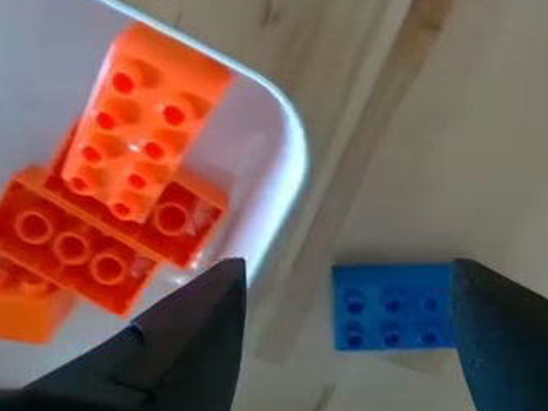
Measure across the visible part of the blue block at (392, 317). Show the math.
Real size ≈ 3.6 cm
Endpoints: (391, 262), (394, 349)
Size in pixels = √((394 - 391)² + (349 - 262)²) = 87 px
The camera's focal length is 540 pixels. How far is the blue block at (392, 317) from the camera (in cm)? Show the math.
Distance from the camera = focal length × real size / size in pixels = 540 × 3.6 / 87 = 22.3 cm
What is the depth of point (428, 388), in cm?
26.1
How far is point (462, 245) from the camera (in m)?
0.239
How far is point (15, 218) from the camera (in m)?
0.206
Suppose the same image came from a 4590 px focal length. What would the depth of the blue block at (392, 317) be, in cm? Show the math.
Distance from the camera = focal length × real size / size in pixels = 4590 × 3.6 / 87 = 189.9 cm
